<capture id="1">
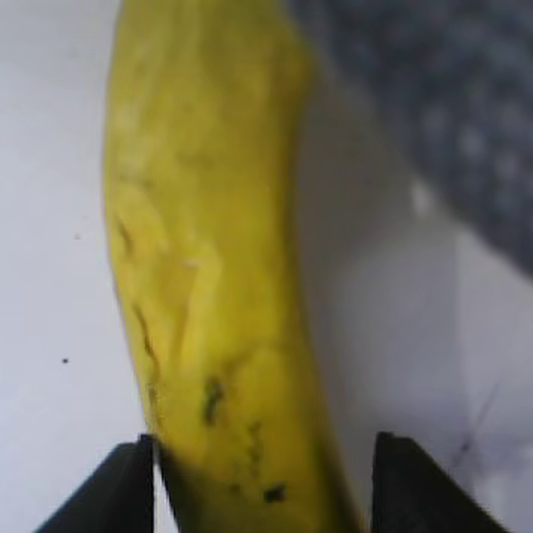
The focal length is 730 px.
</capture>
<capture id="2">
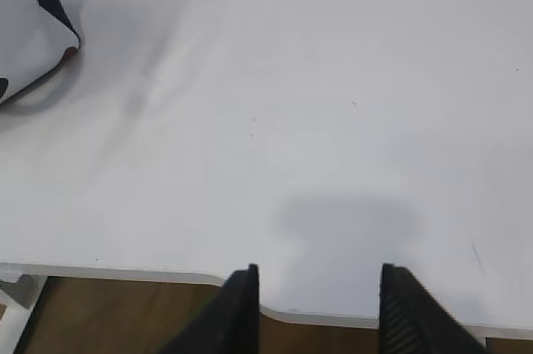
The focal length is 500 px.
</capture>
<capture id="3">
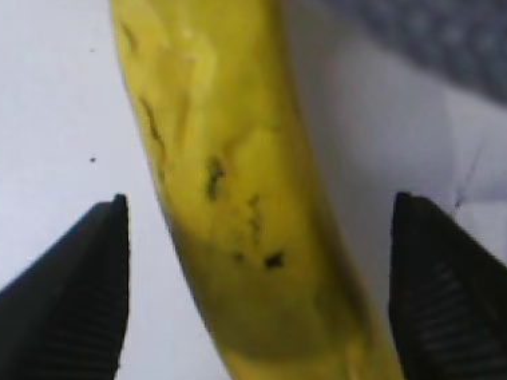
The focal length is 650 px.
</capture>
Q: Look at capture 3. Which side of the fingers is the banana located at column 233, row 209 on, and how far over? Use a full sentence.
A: With respect to the gripper tips, the lateral displacement of the banana located at column 233, row 209 is 0.4 cm left.
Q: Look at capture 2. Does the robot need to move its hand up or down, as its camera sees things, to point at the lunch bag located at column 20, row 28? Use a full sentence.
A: In the wrist camera image, pointing straight at the lunch bag located at column 20, row 28 requires the gripper to move up.
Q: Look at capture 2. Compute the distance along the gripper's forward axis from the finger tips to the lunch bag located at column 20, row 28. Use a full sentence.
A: In the gripper's forward direction, the gap from the tips to the lunch bag located at column 20, row 28 measures 37.2 cm.
